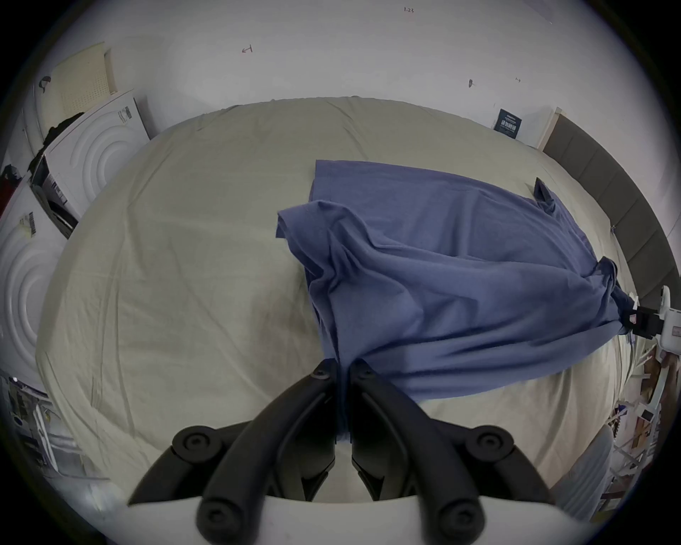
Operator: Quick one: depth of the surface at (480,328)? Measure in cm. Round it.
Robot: 15 cm
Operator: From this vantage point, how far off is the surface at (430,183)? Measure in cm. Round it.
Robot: 24 cm
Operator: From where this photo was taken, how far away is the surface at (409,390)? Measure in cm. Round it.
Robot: 13 cm
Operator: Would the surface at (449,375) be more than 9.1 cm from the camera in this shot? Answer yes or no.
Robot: yes
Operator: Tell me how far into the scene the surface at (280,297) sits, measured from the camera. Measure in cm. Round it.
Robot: 16 cm
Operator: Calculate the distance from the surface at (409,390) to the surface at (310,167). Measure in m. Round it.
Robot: 0.28 m
